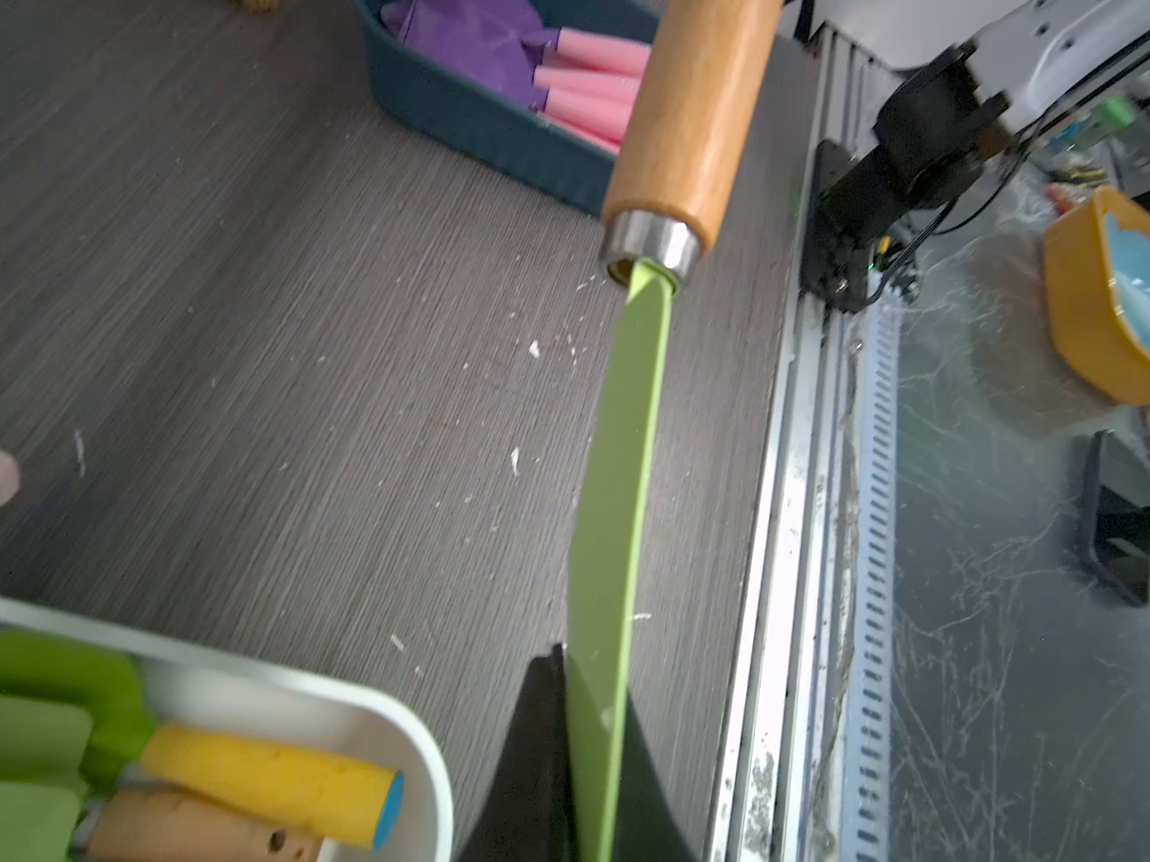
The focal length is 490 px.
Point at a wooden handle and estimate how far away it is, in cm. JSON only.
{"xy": [688, 128], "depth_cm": 8.4}
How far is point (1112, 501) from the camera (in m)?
0.483
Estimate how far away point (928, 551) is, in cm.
39.5
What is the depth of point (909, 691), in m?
0.348
